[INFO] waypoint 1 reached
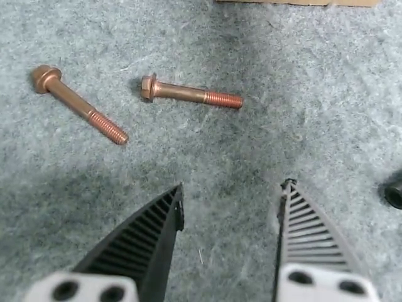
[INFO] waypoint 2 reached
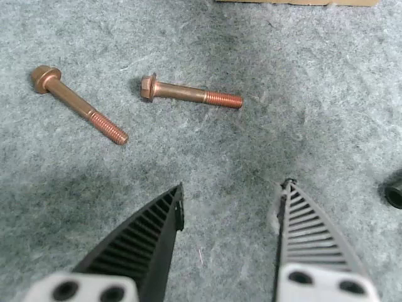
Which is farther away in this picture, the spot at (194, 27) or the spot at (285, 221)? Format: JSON {"answer": "spot at (194, 27)"}
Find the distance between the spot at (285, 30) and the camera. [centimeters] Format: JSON {"answer_cm": 24.6}
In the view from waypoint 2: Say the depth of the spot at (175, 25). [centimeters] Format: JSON {"answer_cm": 23.3}
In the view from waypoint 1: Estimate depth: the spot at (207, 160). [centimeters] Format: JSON {"answer_cm": 20.1}
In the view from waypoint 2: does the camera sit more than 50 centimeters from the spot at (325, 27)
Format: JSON {"answer": false}
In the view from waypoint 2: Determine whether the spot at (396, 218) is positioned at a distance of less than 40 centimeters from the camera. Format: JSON {"answer": true}
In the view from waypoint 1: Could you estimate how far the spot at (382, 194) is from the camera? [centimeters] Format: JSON {"answer_cm": 20.9}
